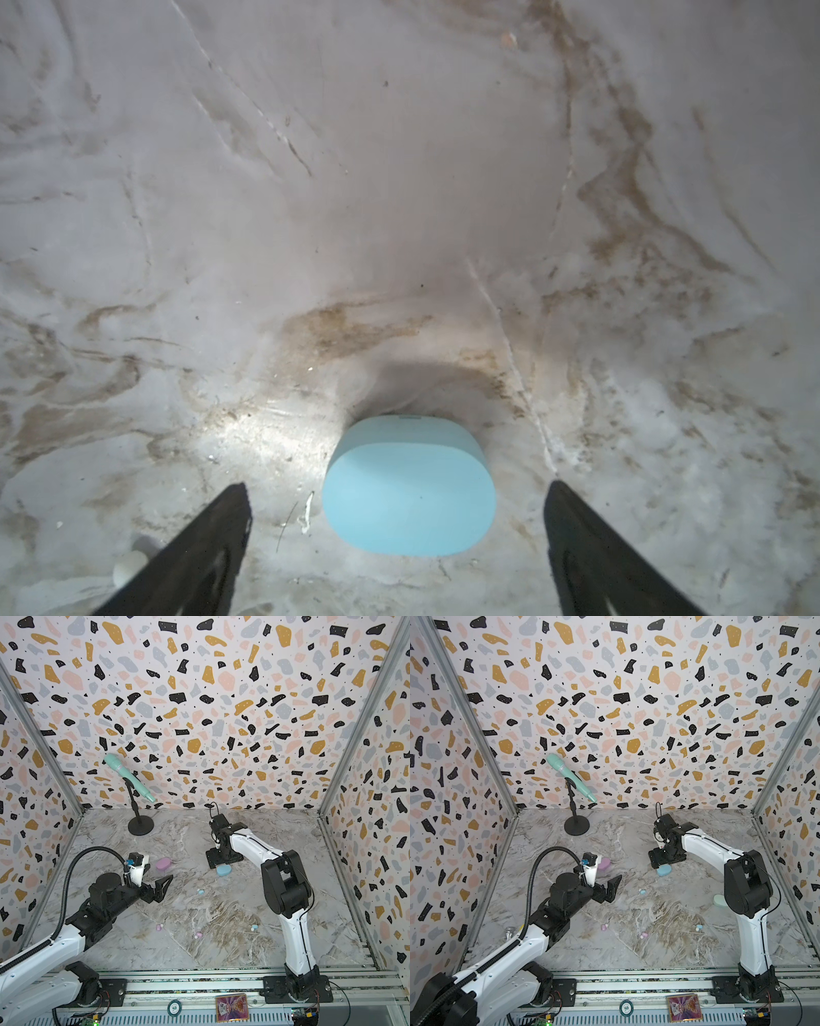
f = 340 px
The distance between the lens and point [575, 544] is 0.08 meters.
Relative to the camera, point [601, 64] sits at a depth of 0.11 meters.
From where the picture was taken, point [572, 106] is about 0.12 meters away.
The vector from point [267, 186] to the closed light blue charging case seen at [406, 487] has a length of 0.11 meters.
Measured from the camera, the closed light blue charging case seen at [406, 487] is 0.11 meters away.
The range from the camera to point [47, 321] is 0.13 meters.
